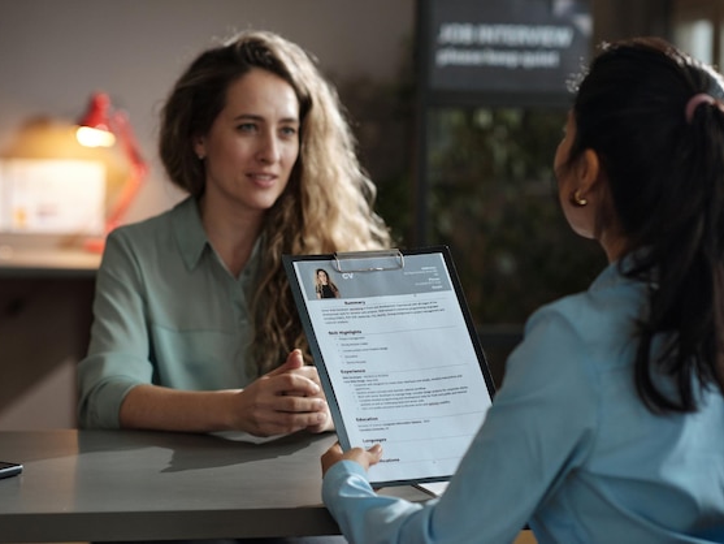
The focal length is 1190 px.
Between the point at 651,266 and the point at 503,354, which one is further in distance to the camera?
the point at 503,354

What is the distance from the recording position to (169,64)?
5.46 m

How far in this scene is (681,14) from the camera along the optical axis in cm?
545

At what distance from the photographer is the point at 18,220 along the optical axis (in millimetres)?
5406

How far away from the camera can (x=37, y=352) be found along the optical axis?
17.5 ft

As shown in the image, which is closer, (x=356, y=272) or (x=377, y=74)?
(x=356, y=272)

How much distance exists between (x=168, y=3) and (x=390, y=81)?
108cm

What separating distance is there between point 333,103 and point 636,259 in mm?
1269

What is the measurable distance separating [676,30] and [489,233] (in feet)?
4.39

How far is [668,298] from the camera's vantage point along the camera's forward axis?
3.56 feet

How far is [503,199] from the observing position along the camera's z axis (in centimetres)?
606

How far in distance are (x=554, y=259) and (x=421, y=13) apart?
2.46 meters

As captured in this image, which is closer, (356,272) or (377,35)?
(356,272)

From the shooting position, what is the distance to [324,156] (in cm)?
228

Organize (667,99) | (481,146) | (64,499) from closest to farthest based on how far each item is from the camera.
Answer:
(667,99), (64,499), (481,146)

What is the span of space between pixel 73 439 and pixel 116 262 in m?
0.48

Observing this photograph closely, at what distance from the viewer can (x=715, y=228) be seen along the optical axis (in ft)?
3.58

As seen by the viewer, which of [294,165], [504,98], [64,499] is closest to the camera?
[64,499]

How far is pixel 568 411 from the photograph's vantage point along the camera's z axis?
1076mm

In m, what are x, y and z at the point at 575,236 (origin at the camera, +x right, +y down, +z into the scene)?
(1.08, -0.18, 6.02)

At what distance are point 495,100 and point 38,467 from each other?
2.58 meters

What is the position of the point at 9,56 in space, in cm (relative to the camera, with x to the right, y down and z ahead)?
(-158, -96, 535)

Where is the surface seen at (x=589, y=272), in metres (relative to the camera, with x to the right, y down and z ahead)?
(1.16, 0.00, 6.06)
